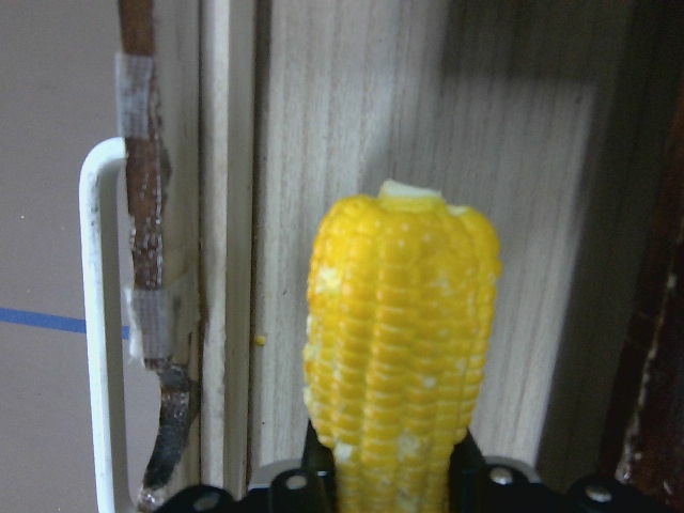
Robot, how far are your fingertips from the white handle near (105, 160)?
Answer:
5.1 in
